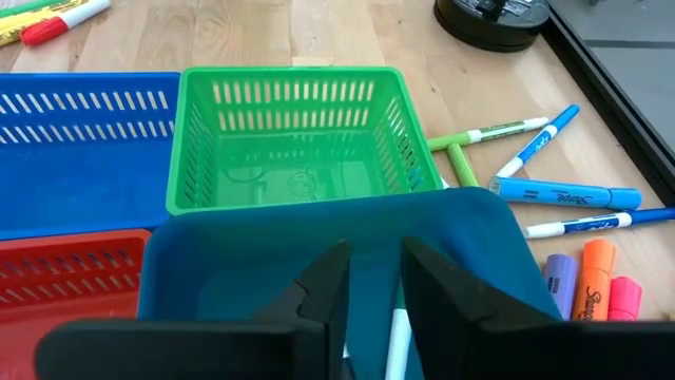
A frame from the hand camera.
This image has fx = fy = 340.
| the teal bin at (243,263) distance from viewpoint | 207 millimeters |
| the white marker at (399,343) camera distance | 193 millimeters |
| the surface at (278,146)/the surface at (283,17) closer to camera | the surface at (278,146) |
